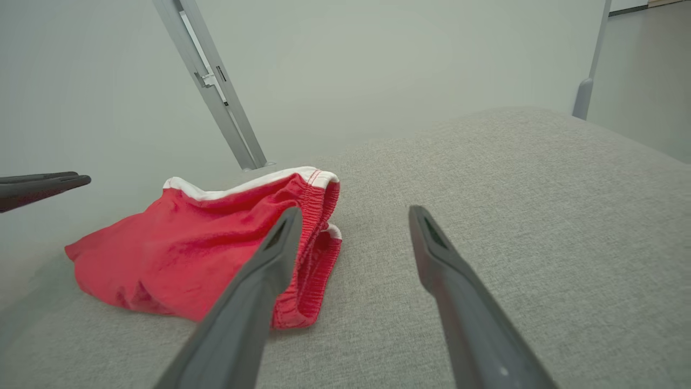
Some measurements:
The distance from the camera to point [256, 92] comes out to 652 millimetres.
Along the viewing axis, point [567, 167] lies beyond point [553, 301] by 99 millimetres.
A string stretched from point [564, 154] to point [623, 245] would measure 131 millimetres.
